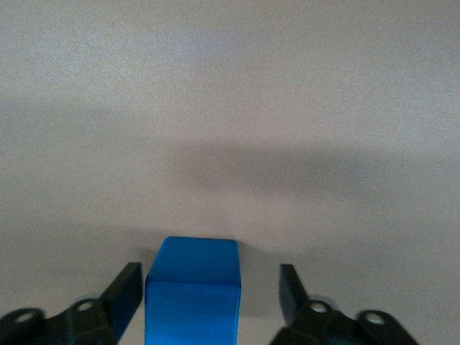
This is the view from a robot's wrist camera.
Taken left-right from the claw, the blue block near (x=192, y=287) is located 0.4 inches to the left.
